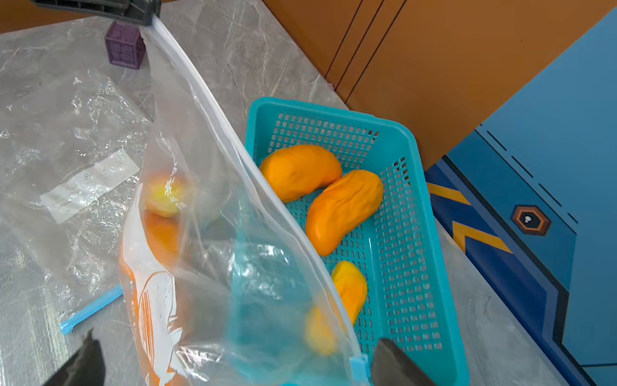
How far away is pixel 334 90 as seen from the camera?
733 mm

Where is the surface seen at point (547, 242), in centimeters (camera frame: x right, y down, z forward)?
(31.8, 6.0, 54.2)

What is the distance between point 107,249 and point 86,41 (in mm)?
402

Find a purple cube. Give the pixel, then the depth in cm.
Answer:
(125, 44), 51.6 cm

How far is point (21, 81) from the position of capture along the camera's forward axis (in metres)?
0.472

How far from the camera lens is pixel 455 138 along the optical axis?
1.889 ft

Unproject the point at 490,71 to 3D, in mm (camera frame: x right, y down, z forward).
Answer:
(238, -156, 499)

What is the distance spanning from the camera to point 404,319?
482 mm

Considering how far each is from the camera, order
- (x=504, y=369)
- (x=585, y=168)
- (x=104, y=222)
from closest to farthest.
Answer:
(x=104, y=222), (x=585, y=168), (x=504, y=369)

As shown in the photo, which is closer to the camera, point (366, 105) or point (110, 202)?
point (110, 202)

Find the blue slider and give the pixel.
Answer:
[358,365]

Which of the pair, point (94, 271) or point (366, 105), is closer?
point (94, 271)

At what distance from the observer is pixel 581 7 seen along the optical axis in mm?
410

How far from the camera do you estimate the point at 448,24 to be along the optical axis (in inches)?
20.15

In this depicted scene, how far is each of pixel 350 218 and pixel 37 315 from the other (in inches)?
16.92

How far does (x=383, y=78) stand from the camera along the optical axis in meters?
0.629

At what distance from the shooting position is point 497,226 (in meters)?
0.587

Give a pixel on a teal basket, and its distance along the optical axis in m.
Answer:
(405,146), 0.546 m

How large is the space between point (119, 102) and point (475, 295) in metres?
0.654

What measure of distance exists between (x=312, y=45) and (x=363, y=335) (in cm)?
54.4
